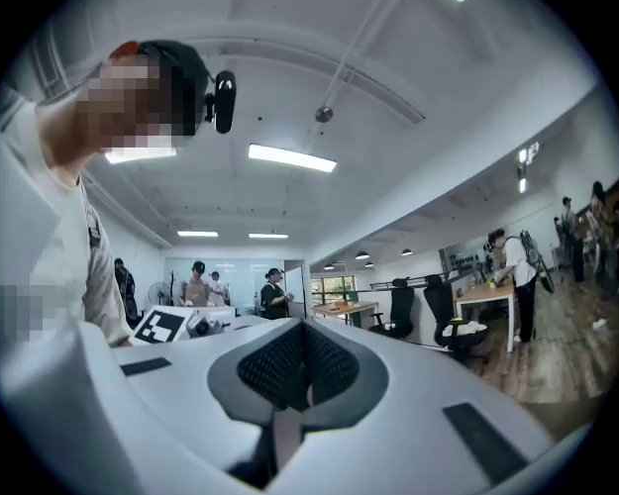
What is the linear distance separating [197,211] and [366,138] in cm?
488.7

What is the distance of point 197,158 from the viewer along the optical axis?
225.3cm

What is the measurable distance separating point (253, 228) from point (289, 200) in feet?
6.889

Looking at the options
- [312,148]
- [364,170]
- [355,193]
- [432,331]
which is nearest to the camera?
[432,331]

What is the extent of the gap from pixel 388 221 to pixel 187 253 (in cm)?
593.6

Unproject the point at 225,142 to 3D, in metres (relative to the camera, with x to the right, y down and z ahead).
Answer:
(-1.468, -1.853, 2.075)

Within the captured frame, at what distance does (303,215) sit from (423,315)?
4312 mm

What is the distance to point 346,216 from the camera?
3752 millimetres

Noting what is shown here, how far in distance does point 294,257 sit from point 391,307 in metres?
4.059

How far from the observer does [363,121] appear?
1916 millimetres

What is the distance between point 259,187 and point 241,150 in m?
1.149

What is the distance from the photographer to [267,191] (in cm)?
363.9

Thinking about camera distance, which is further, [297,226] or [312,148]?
[297,226]

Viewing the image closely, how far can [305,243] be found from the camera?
605.1 cm

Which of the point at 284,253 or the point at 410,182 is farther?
the point at 284,253

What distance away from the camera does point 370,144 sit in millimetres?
2386

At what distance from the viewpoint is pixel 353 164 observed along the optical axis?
294.9 cm

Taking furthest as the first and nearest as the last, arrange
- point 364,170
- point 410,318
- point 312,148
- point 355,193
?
point 355,193 > point 364,170 > point 312,148 > point 410,318

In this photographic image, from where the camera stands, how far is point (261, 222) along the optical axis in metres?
5.087

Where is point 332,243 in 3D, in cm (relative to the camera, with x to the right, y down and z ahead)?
(68.1, -13.3, 443.1)

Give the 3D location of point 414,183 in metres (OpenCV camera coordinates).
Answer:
(1.659, -0.999, 1.977)

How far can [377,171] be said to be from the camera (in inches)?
104.24

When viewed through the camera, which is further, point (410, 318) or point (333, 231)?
point (333, 231)
